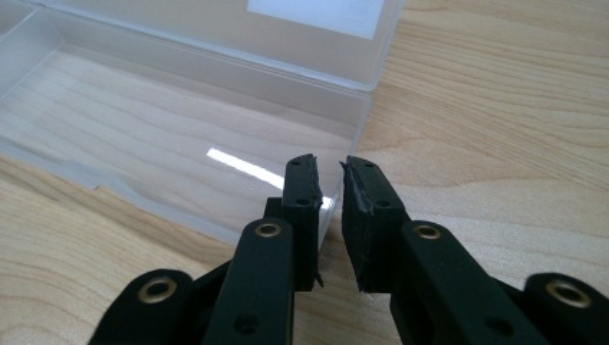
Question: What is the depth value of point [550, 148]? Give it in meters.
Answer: 0.135

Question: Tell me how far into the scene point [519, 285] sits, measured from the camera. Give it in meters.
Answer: 0.108

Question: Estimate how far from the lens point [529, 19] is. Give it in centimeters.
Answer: 17.5

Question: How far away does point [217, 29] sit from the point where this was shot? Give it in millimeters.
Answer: 140

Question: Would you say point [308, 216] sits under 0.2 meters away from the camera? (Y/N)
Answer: Y

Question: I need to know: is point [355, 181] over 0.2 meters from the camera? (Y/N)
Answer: N

